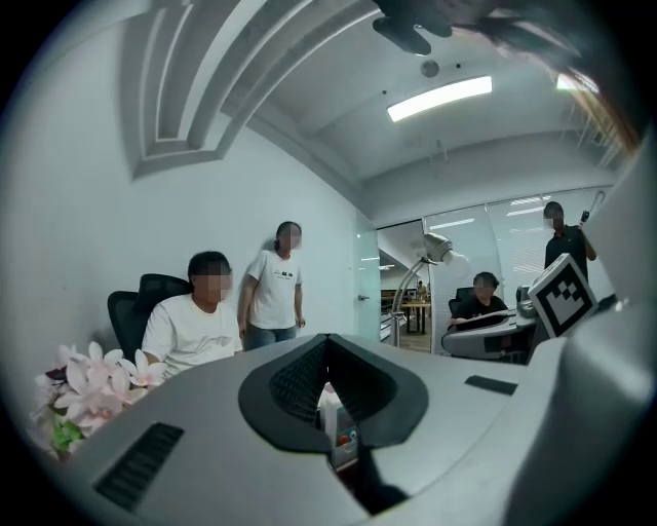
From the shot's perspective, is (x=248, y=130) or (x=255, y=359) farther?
(x=248, y=130)

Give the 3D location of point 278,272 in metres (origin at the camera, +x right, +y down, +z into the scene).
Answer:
(-0.352, 0.088, 1.090)

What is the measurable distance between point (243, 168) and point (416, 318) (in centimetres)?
468.3

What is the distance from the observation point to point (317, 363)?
0.298 ft

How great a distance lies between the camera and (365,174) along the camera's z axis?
2909 mm

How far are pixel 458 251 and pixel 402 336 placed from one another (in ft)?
7.990

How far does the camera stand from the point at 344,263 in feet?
6.623

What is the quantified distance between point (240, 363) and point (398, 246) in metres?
4.030

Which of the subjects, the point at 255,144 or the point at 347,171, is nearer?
the point at 255,144

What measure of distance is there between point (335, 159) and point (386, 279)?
3.346 m

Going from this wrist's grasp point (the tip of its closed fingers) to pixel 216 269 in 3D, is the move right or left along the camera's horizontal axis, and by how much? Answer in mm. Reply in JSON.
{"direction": "left", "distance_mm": 498}

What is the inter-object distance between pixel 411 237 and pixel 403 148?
1802 millimetres

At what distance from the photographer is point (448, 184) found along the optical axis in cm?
213.3

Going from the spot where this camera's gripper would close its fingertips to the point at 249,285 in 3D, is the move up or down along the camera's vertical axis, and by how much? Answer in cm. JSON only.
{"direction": "down", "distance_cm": 11.7}

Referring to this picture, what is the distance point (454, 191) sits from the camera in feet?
6.793

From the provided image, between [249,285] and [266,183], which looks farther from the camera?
[266,183]

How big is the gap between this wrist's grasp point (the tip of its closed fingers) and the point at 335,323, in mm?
1736

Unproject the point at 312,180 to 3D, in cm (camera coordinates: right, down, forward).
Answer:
(-17.9, -97.0, 174.5)

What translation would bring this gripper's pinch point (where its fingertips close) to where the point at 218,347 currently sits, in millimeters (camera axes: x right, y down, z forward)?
(-503, 342, 453)

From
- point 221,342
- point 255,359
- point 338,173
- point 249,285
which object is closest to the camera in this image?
point 255,359

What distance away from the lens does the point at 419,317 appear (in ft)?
11.821

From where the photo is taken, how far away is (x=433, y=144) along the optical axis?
199.0cm

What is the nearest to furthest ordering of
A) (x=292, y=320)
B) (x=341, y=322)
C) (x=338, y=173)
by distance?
(x=292, y=320)
(x=341, y=322)
(x=338, y=173)

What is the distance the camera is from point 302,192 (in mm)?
1579

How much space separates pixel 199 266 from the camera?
22.24 inches

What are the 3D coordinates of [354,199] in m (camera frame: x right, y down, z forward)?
(0.533, -1.194, 2.902)

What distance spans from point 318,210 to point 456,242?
217.6 centimetres
